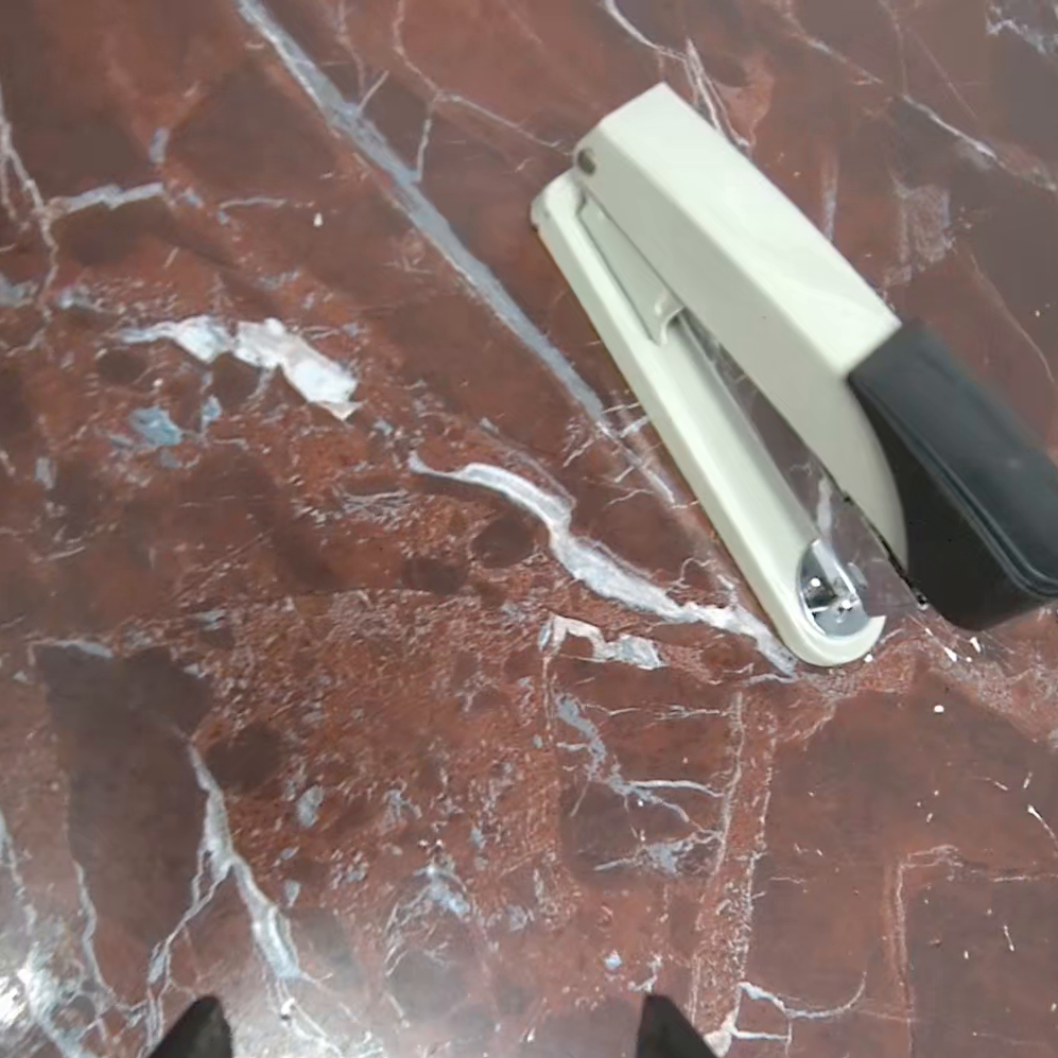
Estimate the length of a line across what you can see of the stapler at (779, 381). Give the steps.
Physical size: about 14.3 cm
Edge pixels: (582, 140), (981, 628)
Apparent size = sqrt((981 - 582)^2 + (628 - 140)^2) = 630 px
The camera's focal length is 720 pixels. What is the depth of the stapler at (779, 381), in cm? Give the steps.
Distance = focal length * physical size / apparent size = 720 * 14.3 / 630 = 16.3 cm
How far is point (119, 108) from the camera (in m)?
0.171
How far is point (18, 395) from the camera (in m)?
0.160
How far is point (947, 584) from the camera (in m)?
0.163
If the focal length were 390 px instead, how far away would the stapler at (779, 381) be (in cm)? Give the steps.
Distance = focal length * physical size / apparent size = 390 * 14.3 / 630 = 8.9 cm
